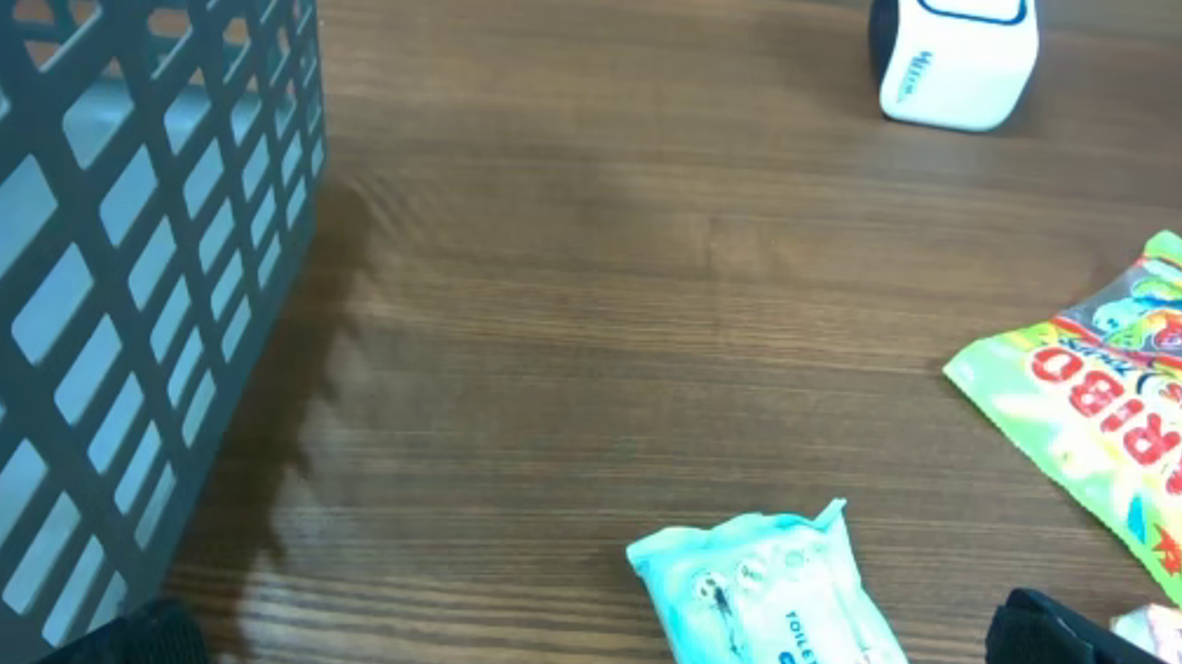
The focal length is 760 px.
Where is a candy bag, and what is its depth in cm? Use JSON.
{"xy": [1169, 397], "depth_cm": 33.6}
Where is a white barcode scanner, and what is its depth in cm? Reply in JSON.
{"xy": [955, 41], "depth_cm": 46.6}
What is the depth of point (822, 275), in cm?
40.1
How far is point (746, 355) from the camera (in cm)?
36.1
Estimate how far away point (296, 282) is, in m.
0.362
